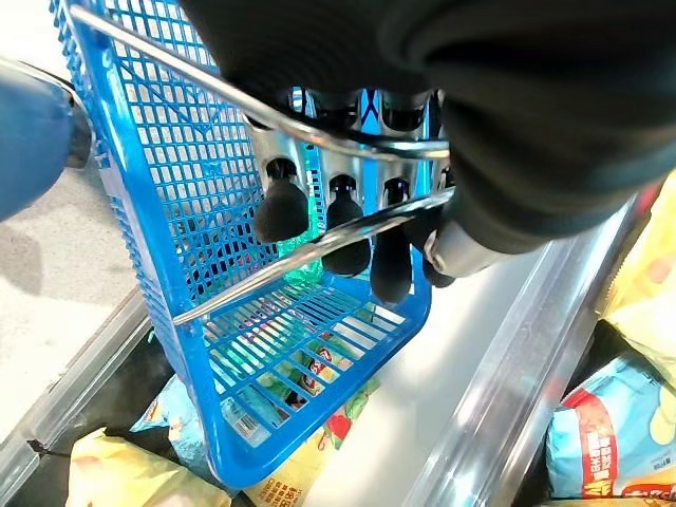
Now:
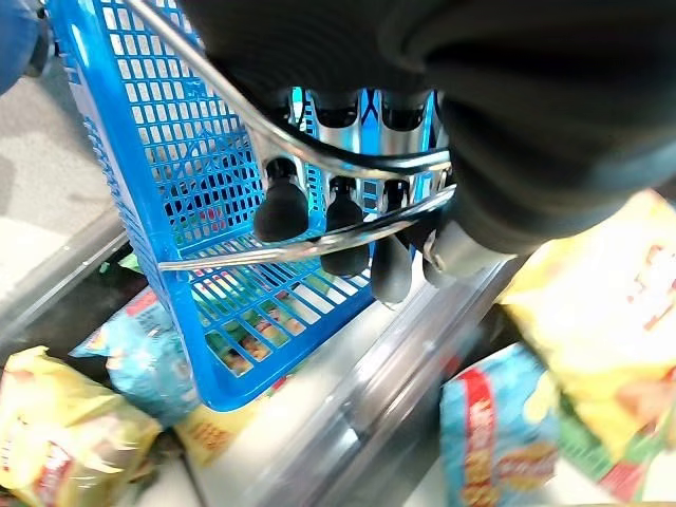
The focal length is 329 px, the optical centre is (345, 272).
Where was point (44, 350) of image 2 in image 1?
[103, 430]
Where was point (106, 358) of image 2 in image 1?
[166, 429]
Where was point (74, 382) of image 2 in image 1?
[138, 461]
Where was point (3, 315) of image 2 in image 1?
[59, 400]
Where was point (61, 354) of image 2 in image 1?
[122, 432]
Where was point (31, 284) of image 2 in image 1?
[83, 366]
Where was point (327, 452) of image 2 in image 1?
out of view
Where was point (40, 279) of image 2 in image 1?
[91, 359]
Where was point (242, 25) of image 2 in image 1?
on the gripper
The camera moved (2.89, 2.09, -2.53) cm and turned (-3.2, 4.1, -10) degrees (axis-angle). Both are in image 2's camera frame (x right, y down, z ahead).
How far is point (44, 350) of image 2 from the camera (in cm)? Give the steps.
Match in image 1: (103, 430)
Lens distortion: small
Without the rotation = (103, 430) rotated by (3.2, -4.1, 10) degrees = (47, 369)
Parallax in y = 369 - 350 = 19 px
Pixels from centre = 369 - 272 = 97 px
Depth = (focal length * move down - pixels from centre * move ahead) / parallax = (329 * 2.09 - 97 * (-2.53)) / 19 = (687.61 - (-245.41)) / 19 = 933.02 / 19 = 49.1 cm
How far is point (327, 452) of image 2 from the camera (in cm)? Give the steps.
Match in image 1: out of view, so can't triangulate
Estimated depth ~ 24.1 cm
